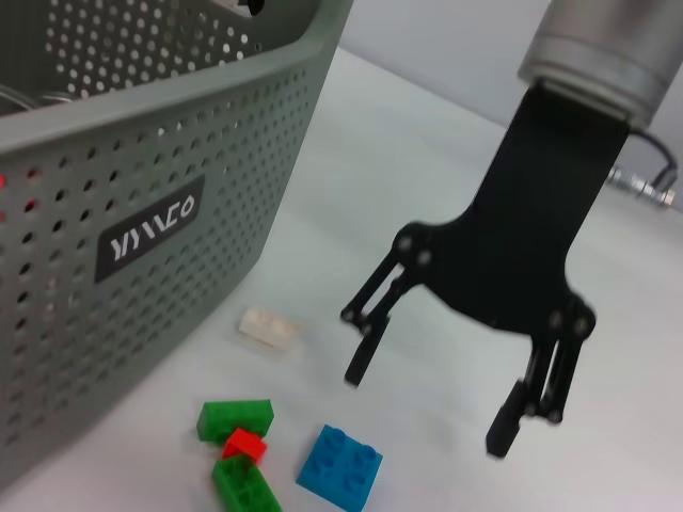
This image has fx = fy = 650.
Tell which is farther away: the small white block at (268, 329) or the blue block at (340, 469).

Probably the small white block.

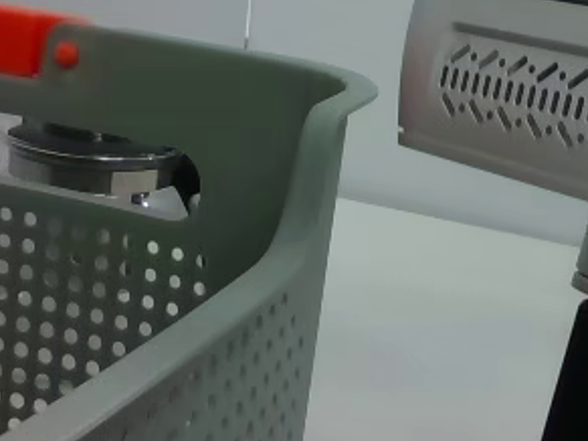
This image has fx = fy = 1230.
Tell which is farther away: point (502, 249) or point (247, 357).

Probably point (502, 249).

